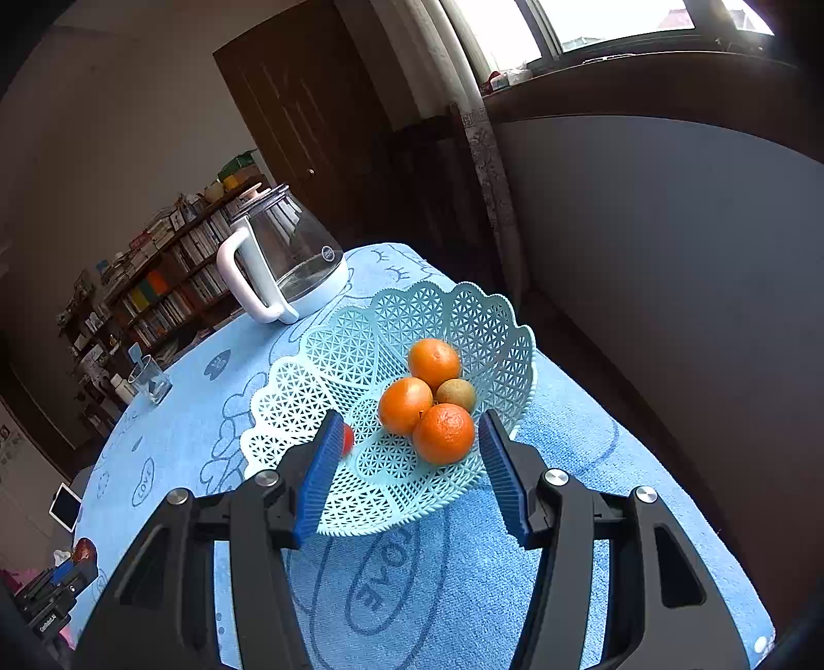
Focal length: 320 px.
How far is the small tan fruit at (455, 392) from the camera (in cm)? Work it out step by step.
Actual span ≈ 2.6 cm
Edges: (439, 387), (475, 399)
Span in pixels = √((475 - 439)² + (399 - 387)²) = 38 px
Depth = focal length · actual span / span in pixels = 320 · 2.6 / 38 = 21.9 cm
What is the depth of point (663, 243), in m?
0.44
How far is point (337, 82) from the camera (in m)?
1.39
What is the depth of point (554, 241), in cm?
91.7
